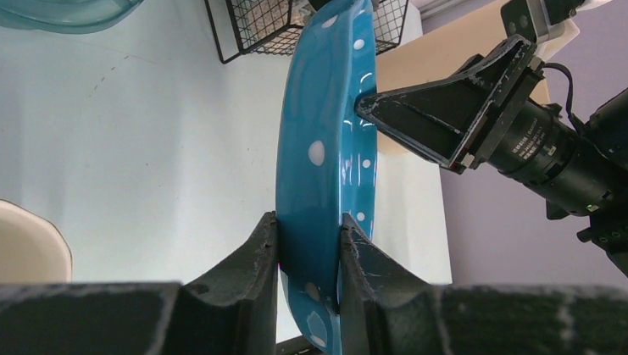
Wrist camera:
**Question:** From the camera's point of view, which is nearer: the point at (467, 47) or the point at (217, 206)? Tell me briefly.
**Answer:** Closer: the point at (217, 206)

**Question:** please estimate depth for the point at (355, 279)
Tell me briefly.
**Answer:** 82 millimeters, roughly.

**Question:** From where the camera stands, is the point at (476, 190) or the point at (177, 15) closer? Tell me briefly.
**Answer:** The point at (177, 15) is closest.

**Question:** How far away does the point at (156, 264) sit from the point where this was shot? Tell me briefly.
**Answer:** Around 345 millimeters.

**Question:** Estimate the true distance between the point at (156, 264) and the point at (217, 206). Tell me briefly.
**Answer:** Straight line: 89 millimeters.

